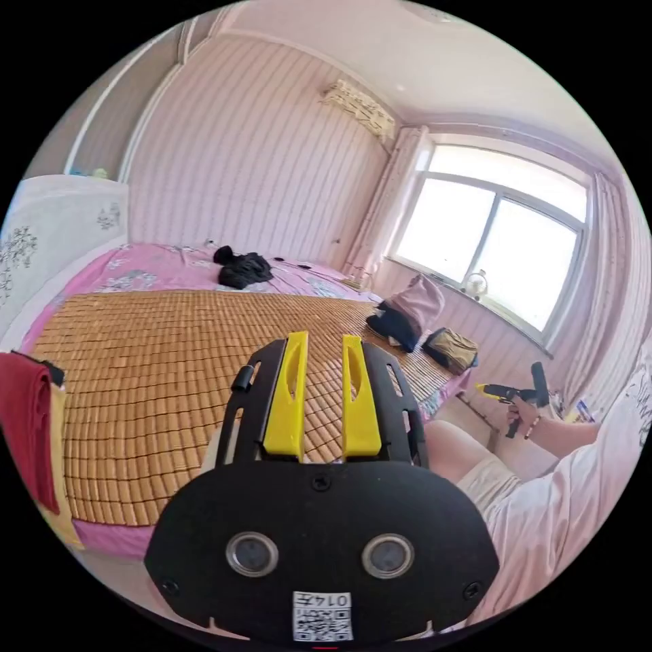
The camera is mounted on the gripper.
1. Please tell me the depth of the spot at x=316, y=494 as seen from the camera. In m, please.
0.04 m, roughly.
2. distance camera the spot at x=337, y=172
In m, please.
Depth: 1.92 m.
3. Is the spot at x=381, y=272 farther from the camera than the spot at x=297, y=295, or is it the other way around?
The spot at x=381, y=272, it's more distant.
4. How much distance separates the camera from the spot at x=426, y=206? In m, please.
Somewhere near 2.16 m.
